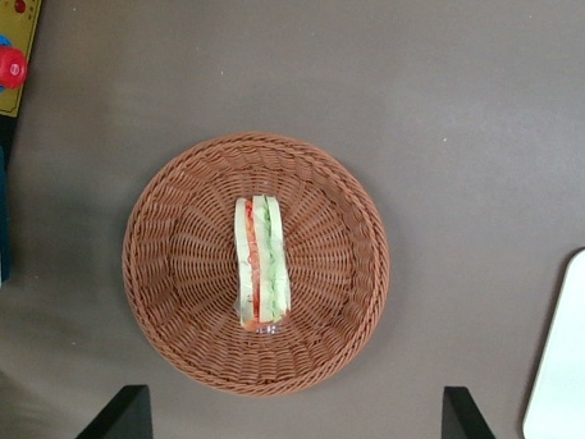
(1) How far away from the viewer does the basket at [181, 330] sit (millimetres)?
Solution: Around 589 mm
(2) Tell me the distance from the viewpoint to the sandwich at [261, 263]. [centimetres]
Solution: Around 51.0 cm
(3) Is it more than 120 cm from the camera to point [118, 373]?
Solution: No
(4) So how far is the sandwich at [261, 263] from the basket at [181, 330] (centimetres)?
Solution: Around 15.3 cm
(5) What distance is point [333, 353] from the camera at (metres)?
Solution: Around 0.551 m
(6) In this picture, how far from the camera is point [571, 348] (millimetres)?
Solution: Around 566 mm
